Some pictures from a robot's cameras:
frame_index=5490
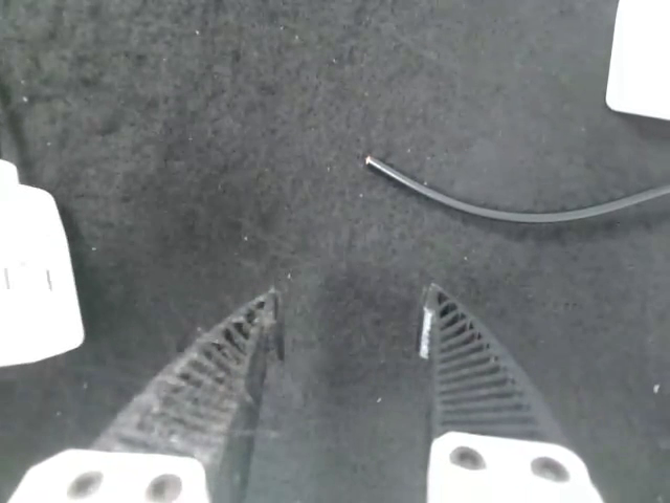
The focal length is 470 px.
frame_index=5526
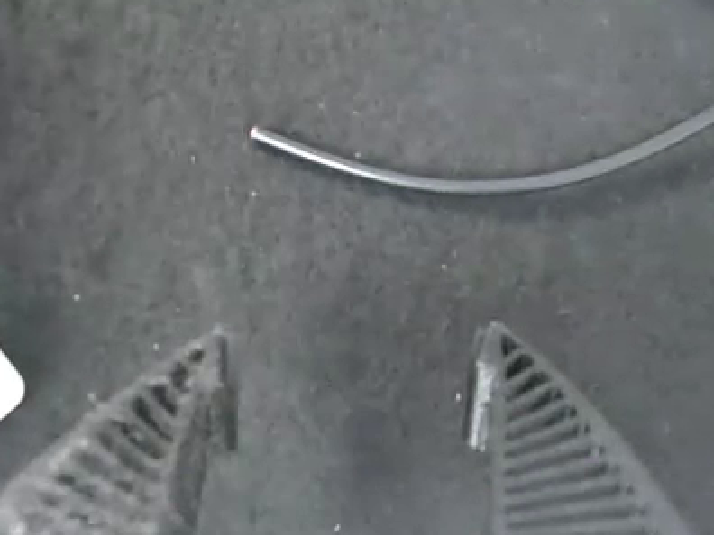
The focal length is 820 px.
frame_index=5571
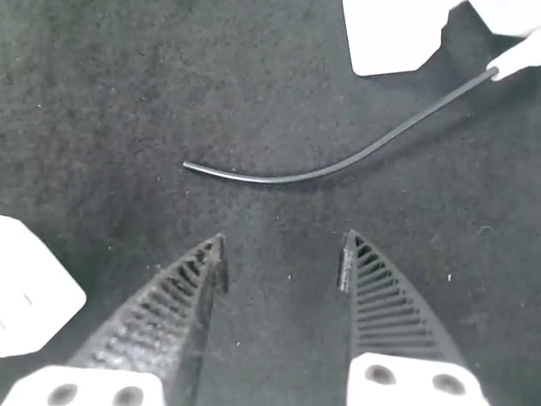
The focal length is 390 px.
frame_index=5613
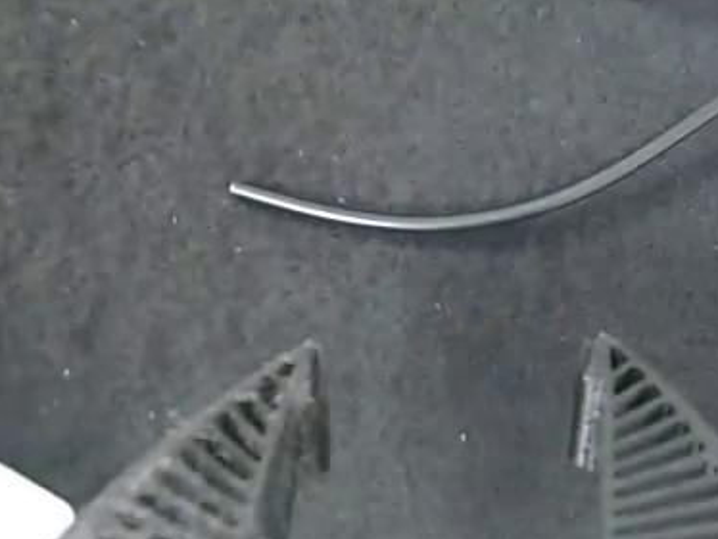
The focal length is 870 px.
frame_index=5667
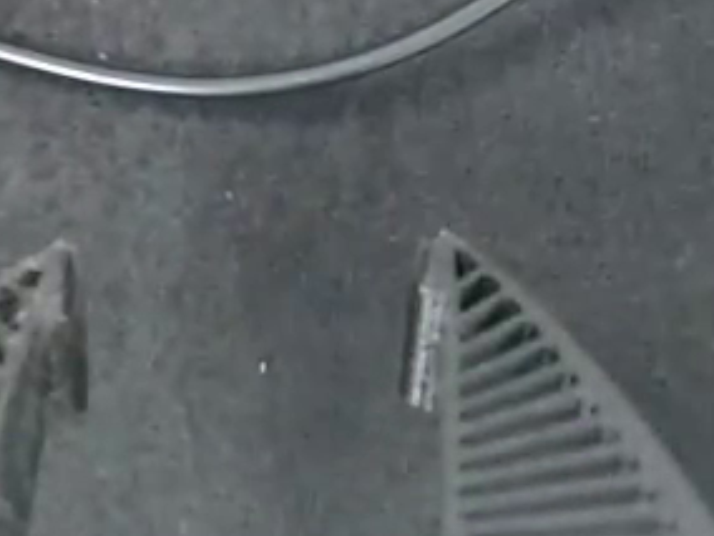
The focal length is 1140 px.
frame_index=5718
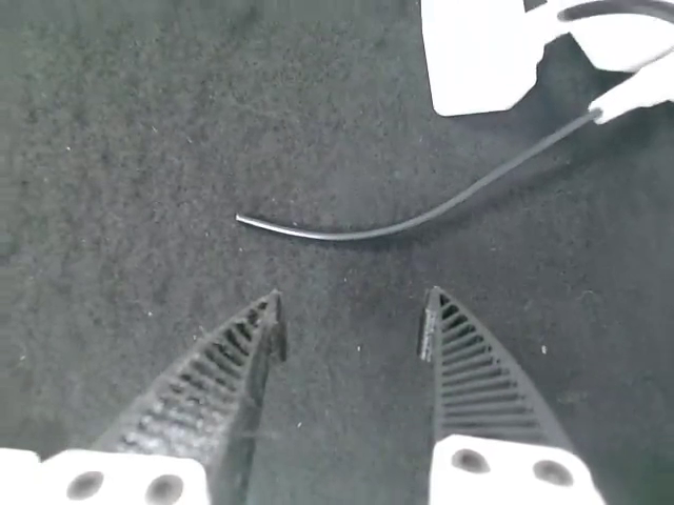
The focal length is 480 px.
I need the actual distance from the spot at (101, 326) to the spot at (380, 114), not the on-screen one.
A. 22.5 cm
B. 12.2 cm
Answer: B
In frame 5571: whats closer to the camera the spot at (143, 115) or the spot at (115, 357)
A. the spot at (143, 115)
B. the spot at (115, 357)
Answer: B
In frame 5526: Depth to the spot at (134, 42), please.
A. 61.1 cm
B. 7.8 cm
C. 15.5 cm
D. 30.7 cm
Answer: C
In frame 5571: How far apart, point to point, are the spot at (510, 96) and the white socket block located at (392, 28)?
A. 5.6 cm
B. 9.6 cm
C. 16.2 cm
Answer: A
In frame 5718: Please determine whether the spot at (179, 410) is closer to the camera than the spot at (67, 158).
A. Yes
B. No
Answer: A
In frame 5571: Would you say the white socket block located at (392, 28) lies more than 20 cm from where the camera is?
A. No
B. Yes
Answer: A
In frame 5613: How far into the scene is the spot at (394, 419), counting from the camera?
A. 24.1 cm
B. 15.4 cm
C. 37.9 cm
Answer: B
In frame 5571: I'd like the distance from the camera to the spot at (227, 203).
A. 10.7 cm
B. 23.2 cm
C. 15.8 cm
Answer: C
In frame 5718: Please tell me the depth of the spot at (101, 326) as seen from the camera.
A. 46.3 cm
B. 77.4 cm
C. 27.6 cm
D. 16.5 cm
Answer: D
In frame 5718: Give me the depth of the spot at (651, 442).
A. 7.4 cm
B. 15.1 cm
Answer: B
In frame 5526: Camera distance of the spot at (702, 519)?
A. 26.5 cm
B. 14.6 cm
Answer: B
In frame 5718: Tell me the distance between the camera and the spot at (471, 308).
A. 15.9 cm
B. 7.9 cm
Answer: A
